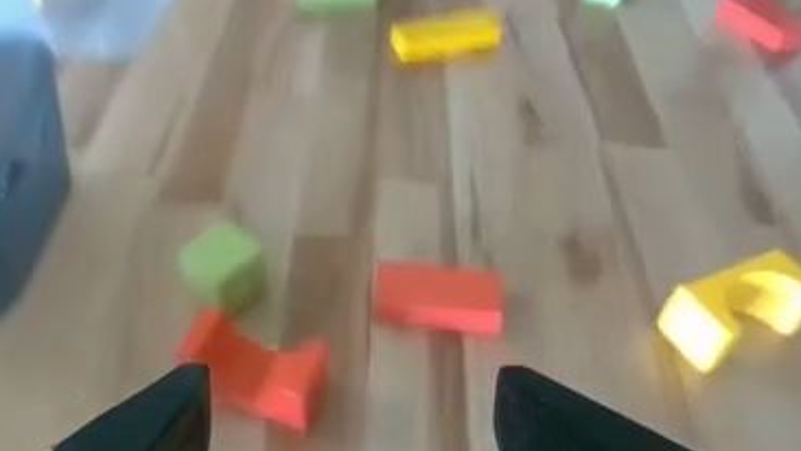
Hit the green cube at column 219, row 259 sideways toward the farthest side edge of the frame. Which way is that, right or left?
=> right
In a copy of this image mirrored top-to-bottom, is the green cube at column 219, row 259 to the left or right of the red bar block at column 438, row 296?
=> left
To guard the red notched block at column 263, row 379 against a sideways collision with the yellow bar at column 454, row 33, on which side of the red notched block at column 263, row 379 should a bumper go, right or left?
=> right
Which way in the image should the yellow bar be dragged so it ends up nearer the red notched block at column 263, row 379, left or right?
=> left
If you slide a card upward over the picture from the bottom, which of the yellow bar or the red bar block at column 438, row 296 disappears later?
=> the yellow bar
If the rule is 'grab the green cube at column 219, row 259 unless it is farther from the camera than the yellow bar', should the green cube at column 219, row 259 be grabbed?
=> yes
